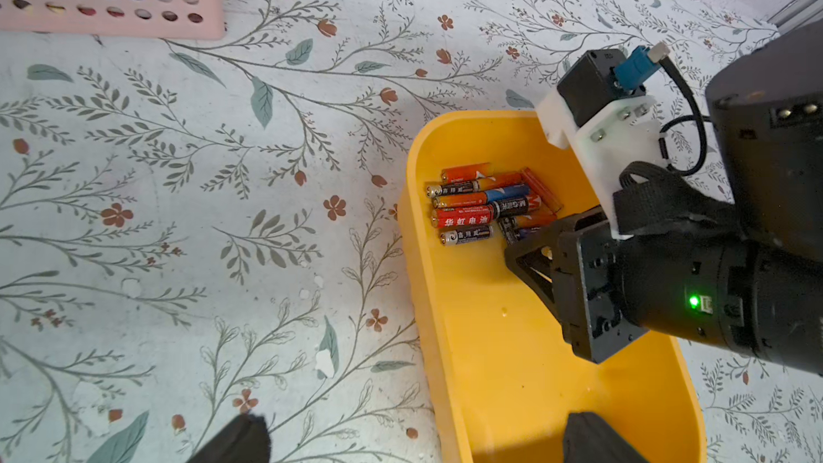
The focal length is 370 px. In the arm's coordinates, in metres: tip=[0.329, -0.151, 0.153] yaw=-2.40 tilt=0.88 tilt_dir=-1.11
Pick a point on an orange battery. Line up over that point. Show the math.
Orange battery: at (461, 173)
Going straight down, the gripper lands at: (347, 399)
Gap right in the picture ≈ 0.074 m
Gap up in the picture ≈ 0.150 m
Picture right, in the arm's axes = (cos(yaw), sin(yaw)) = (cos(-2.40), sin(-2.40)) = (-0.737, -0.675)
Picture up, in the arm's axes = (-sin(yaw), cos(yaw)) = (0.675, -0.737)
Move = gap right · picture right + gap up · picture up = 0.074 · (-0.737, -0.675) + 0.150 · (0.675, -0.737) = (0.047, -0.161) m
New position = tip + move = (0.329, -0.151) + (0.047, -0.161) = (0.376, -0.312) m
Distance to move = √(0.047² + (-0.161)²) = 0.168 m
Lined up before moving (within 0.02 m)? 0.168 ≥ 0.02, so no
